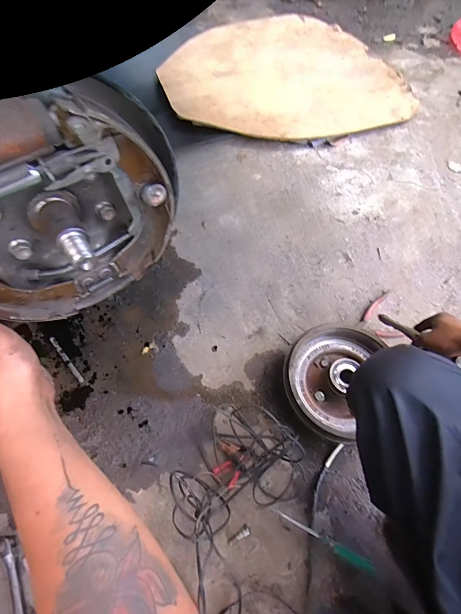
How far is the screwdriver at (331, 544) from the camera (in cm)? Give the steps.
Edge pixels: (274, 511), (376, 569)
Real span across the view ≈ 19.8 cm
Span in the image = √((376 - 274)² + (569 - 511)²) = 117 px
Focal length ≈ 320 px
Distance = focal length · real span / span in the image = 320 · 19.8 / 117 = 54.2 cm
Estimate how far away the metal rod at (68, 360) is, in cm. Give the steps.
Edge pixels: (50, 337), (83, 383)
Real span across the view ≈ 13.1 cm
Span in the image = √((83 - 50)² + (383 - 337)²) = 57 px
Distance = focal length · real span / span in the image = 320 · 13.1 / 57 = 73.5 cm
